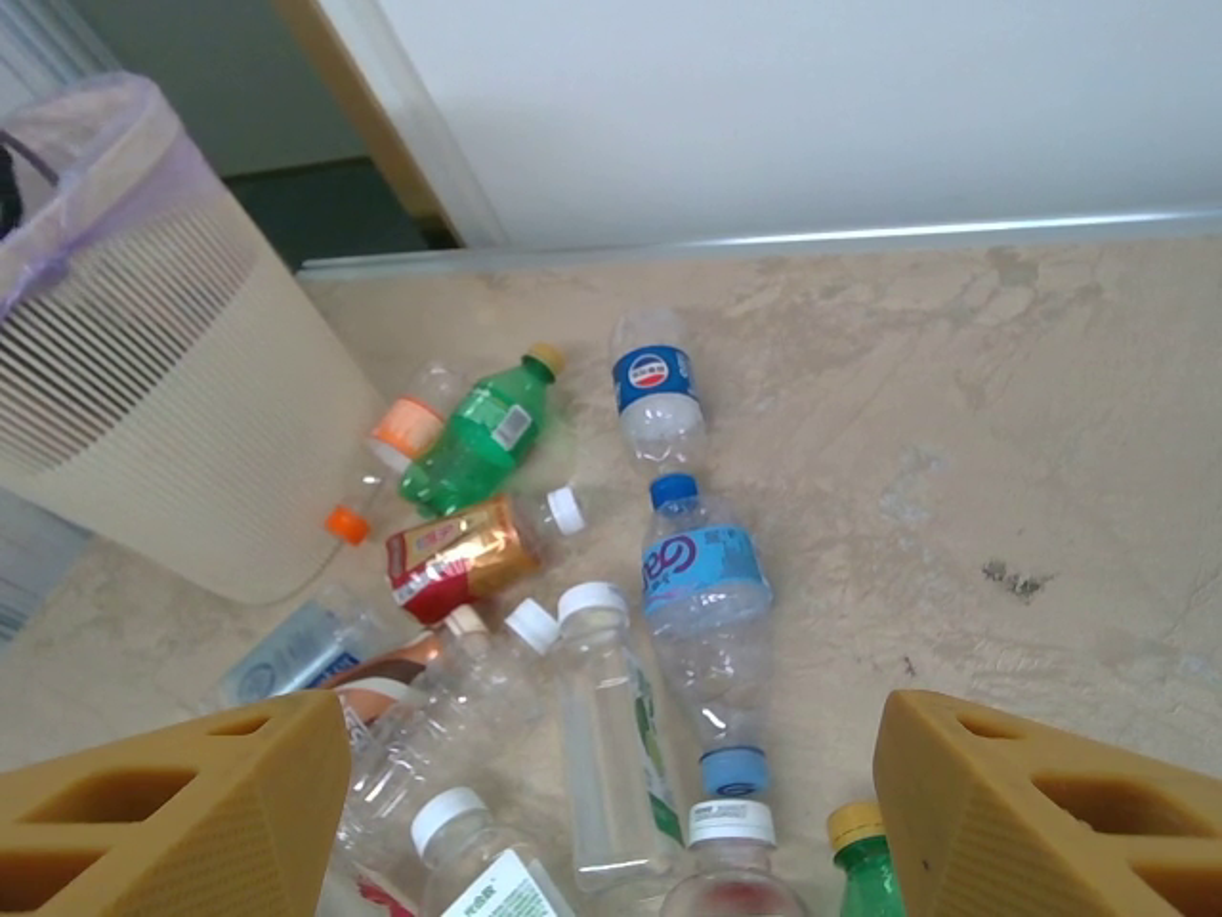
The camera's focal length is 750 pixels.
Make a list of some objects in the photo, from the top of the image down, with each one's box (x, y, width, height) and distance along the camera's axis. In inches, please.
1. clear plastic bottle: [611, 309, 95, 167], 19.5 in
2. green plastic bottle: [399, 344, 164, 172], 21.2 in
3. clear plastic bottle: [325, 361, 143, 183], 22.3 in
4. clear plastic bottle: [642, 474, 131, 323], 16.0 in
5. clear plastic bottle: [386, 487, 200, 138], 18.7 in
6. clear plastic bottle: [554, 583, 128, 315], 13.5 in
7. clear plastic bottle: [200, 585, 214, 126], 18.9 in
8. clear plastic bottle: [338, 600, 221, 273], 17.0 in
9. clear plastic bottle: [411, 787, 164, 130], 14.8 in
10. clear plastic bottle: [661, 800, 149, 117], 13.3 in
11. green plastic bottle: [827, 800, 78, 117], 12.9 in

